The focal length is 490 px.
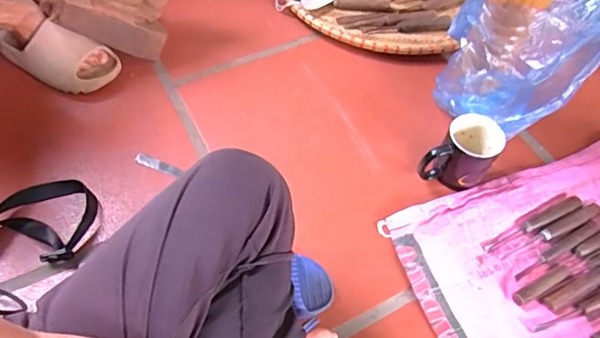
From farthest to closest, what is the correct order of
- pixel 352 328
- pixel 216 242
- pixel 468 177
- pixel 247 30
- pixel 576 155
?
1. pixel 247 30
2. pixel 576 155
3. pixel 468 177
4. pixel 352 328
5. pixel 216 242

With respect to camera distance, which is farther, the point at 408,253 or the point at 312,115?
the point at 312,115

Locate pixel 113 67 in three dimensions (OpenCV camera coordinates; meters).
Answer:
(-0.323, -0.177, 0.840)

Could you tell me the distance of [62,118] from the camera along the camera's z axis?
0.811m

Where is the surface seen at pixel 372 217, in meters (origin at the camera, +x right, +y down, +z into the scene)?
(0.110, 0.072, 0.744)

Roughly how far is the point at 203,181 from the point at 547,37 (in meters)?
0.534

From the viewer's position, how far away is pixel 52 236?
0.684 meters

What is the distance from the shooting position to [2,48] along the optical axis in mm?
832

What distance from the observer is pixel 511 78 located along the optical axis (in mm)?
740

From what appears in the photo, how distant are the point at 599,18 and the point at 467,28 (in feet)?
0.583

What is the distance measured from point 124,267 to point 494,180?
1.882ft

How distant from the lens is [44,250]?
26.72 inches

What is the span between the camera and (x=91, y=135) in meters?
0.807

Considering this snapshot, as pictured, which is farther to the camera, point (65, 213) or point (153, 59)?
point (153, 59)

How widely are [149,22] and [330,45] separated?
13.16 inches

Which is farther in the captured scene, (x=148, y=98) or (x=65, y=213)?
(x=148, y=98)

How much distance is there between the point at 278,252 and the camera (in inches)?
19.98

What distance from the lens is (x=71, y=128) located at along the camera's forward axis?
31.80 inches

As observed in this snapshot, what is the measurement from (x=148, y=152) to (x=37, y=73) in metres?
0.236

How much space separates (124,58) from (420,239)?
584mm

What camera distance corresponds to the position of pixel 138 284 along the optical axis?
46.1 centimetres

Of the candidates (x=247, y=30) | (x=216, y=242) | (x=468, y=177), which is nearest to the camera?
(x=216, y=242)

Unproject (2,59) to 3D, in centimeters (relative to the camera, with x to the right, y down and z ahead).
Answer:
(-52.5, -19.3, 85.1)
